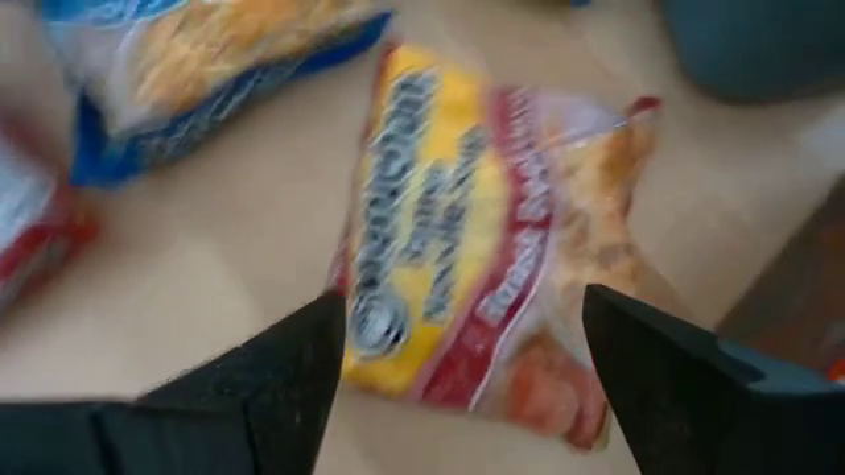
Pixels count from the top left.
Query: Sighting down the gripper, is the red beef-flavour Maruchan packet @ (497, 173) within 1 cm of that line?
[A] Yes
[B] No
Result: B
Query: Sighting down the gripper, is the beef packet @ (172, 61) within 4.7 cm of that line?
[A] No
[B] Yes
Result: A
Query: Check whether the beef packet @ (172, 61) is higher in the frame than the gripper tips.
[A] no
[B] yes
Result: B
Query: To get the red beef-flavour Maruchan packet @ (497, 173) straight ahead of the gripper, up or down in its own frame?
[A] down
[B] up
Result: B
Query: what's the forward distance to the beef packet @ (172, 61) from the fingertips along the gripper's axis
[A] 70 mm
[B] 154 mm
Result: A
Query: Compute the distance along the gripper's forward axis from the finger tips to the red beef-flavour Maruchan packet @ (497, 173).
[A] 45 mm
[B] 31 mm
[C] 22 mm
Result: A
